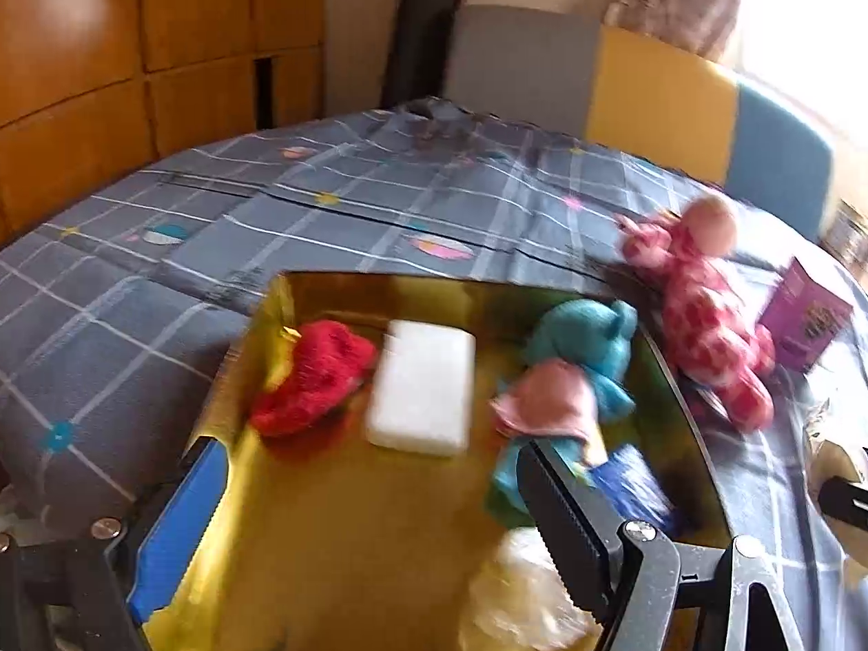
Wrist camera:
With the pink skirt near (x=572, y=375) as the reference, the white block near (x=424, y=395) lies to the left in the picture.
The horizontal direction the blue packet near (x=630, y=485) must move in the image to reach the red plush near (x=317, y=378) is left.
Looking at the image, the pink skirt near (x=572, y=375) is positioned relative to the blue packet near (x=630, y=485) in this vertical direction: up.
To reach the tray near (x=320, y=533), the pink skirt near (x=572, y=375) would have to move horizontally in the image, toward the left.
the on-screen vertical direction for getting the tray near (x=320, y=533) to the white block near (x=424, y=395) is up
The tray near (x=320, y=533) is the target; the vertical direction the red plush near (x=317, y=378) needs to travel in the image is down.
